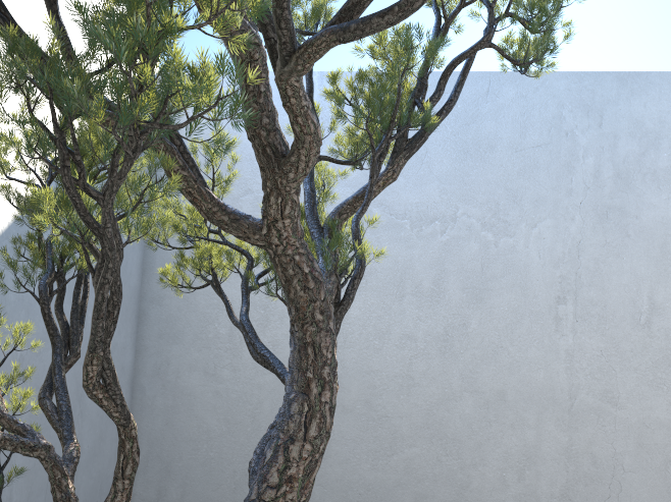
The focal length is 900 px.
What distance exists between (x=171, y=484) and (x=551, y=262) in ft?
8.30

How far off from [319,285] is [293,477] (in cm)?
49

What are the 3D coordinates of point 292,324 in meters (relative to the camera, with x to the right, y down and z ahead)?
(-0.11, 0.19, 2.28)

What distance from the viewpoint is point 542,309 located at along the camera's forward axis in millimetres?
4967

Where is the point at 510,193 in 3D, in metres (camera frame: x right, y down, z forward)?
(0.97, -0.31, 5.10)

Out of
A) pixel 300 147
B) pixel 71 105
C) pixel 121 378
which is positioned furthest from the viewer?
pixel 121 378

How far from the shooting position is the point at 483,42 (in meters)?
2.66

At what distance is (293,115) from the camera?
202 cm

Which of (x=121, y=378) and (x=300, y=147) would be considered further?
(x=121, y=378)

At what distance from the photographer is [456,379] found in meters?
5.00

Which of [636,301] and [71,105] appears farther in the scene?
[636,301]

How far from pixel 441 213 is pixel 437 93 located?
2466mm

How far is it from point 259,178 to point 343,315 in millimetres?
3095

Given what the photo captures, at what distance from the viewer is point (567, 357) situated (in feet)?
16.1

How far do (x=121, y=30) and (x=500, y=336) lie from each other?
379cm

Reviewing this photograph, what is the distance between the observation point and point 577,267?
4.97 m

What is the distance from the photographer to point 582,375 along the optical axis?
4.87 meters

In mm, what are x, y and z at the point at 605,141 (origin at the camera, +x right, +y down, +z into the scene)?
(1476, -597, 5048)

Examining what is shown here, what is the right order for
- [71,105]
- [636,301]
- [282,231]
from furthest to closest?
[636,301] → [282,231] → [71,105]

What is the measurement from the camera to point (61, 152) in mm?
1774

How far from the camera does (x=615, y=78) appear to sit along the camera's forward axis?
5.09m

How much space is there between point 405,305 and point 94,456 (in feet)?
6.33
